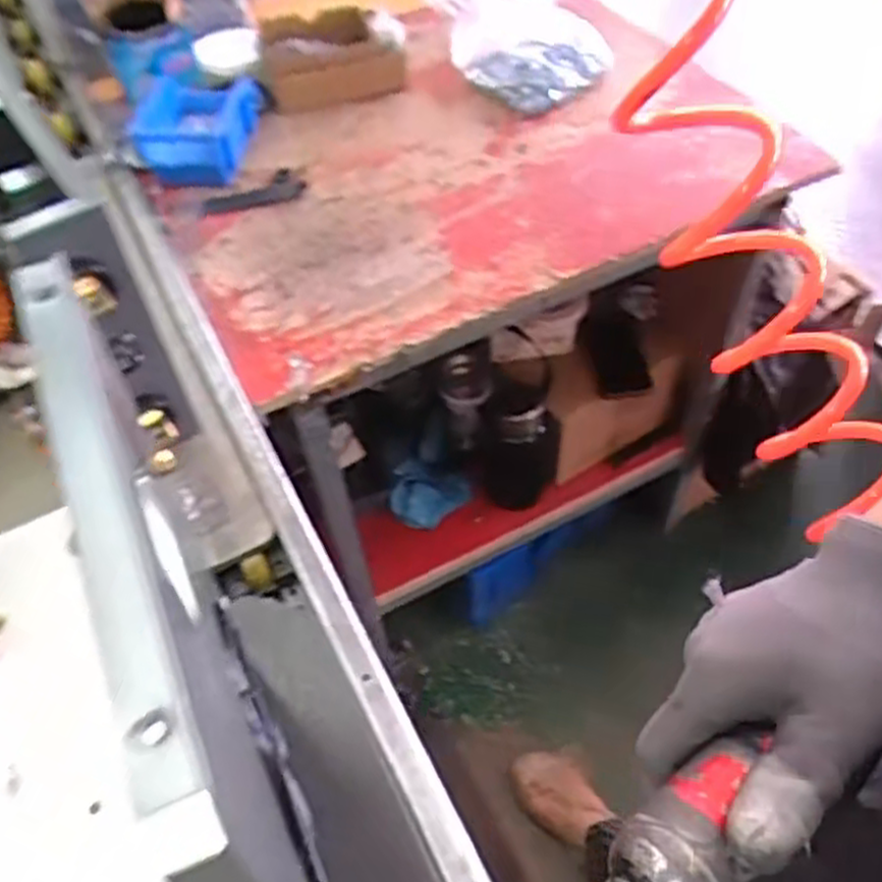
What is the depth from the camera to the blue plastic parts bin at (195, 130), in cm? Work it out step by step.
Edges: (127, 129), (257, 129)
True size across the line of sight: about 14.9 cm
Size in pixels = 257 - 127 = 130 px
Focal length: about 810 px
Distance = focal length * true size / size in pixels = 810 * 14.9 / 130 = 92.8 cm
